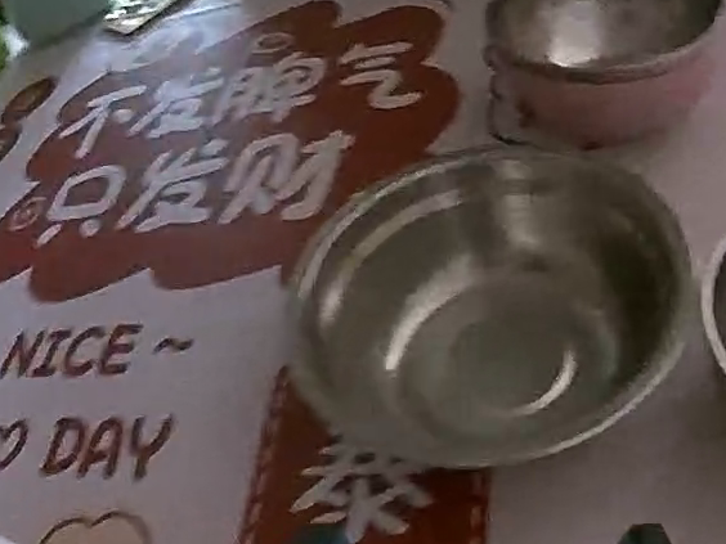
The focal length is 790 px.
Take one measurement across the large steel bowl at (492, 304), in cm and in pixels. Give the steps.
Real size ≈ 14.8 cm
Opposite edges: (289, 316), (695, 297)
Size in pixels = sqrt((695 - 289)^2 + (316 - 297)^2) = 406 px
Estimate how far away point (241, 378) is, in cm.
34.0
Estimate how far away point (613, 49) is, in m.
0.40
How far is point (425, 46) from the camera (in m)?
0.49
